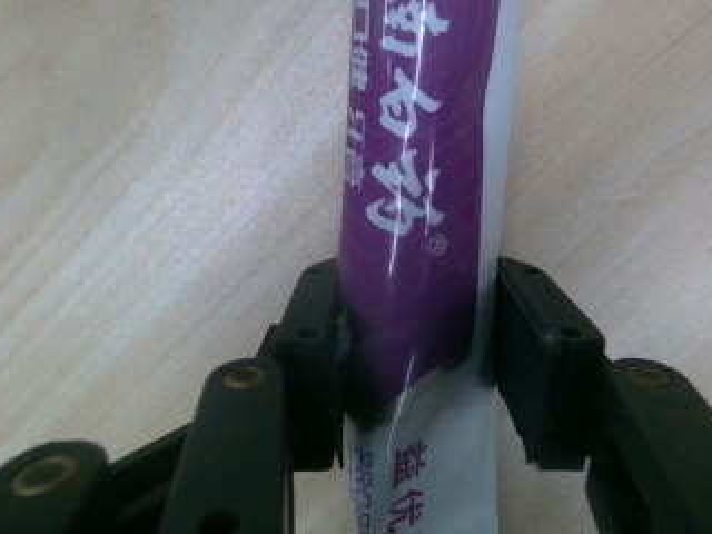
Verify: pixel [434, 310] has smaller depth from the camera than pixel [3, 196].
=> Yes.
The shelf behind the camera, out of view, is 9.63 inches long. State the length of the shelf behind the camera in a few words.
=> 9.63 inches
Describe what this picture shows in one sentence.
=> A black two-fingered gripper is closed around a purple and white toothpaste tube with Chinese writing, above a pale wood-grain surface.
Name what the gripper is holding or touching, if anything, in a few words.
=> A purple and white toothpaste tube
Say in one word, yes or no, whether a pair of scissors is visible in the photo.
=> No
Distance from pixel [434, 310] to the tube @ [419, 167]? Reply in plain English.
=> In the real scene, the tube @ [419, 167] and pixel [434, 310] are separated by 22 millimetres, point to point.
